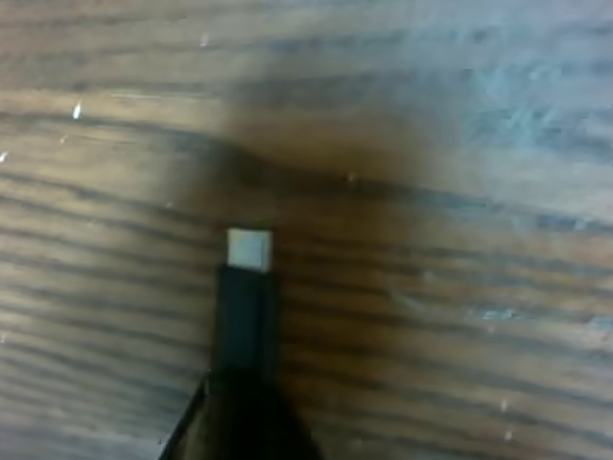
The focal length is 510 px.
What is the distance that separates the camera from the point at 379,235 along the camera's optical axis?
0.308 feet

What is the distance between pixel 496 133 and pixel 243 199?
4.6 cm

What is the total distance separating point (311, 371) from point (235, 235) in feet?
0.098

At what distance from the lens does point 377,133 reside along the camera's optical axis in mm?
92

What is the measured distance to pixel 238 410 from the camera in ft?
0.262

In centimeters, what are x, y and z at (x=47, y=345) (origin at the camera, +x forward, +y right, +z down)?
(10.2, -5.5, 2.4)

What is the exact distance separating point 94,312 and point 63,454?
3.3cm

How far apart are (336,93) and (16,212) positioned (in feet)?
0.227

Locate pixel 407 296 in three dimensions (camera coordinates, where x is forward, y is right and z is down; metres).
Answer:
(0.095, 0.018, 0.012)

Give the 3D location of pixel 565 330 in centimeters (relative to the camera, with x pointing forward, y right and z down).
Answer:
(9.3, 4.5, 1.8)

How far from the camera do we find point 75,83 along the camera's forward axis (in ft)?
0.315

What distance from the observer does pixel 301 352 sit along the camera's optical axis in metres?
0.097

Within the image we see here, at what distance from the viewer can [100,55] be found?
0.095 m

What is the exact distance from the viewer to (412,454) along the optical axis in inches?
3.85

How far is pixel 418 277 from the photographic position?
94 millimetres

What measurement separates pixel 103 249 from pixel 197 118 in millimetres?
33

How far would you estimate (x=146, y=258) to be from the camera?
98mm

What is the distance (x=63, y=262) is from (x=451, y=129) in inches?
3.12
